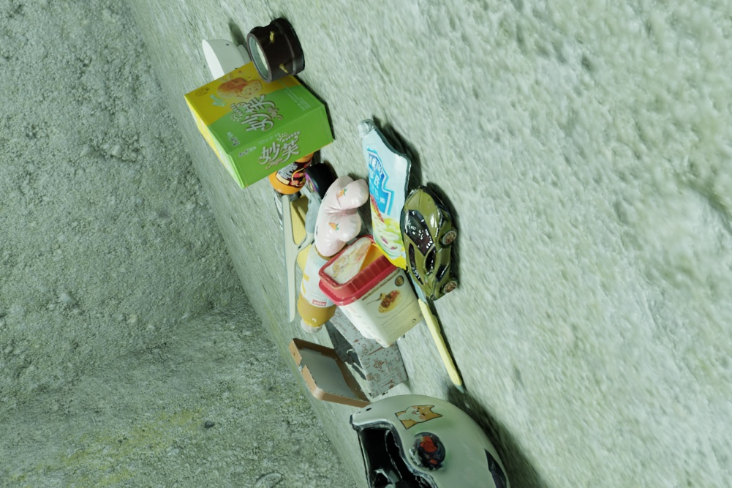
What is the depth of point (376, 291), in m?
0.895
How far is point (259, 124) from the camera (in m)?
0.980
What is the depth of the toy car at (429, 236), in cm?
76.4
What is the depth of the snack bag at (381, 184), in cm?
82.1
